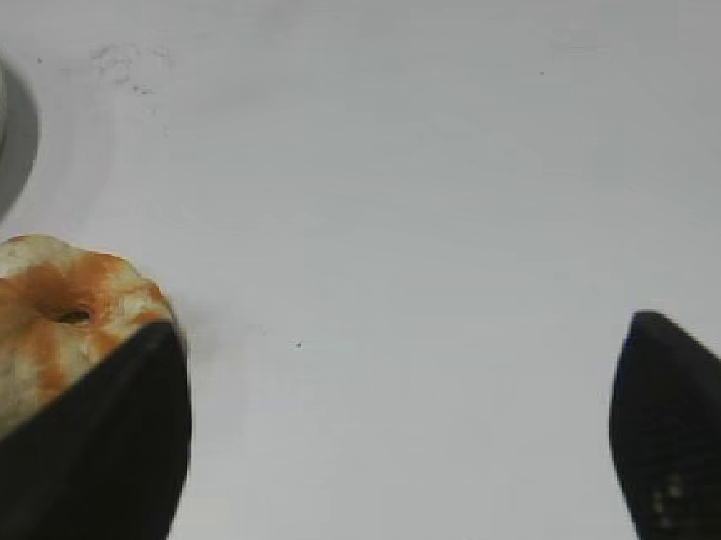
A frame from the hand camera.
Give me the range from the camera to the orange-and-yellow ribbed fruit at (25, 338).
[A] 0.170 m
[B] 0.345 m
[B]
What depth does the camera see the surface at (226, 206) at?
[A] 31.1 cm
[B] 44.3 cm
[B]
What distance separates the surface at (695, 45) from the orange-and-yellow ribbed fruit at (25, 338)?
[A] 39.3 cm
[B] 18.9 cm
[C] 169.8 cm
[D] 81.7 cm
[A]
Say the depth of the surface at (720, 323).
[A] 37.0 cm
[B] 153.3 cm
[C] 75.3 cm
[A]
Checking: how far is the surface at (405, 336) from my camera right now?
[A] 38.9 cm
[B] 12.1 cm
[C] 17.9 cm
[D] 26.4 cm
[A]
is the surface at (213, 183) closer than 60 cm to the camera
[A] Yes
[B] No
[A]
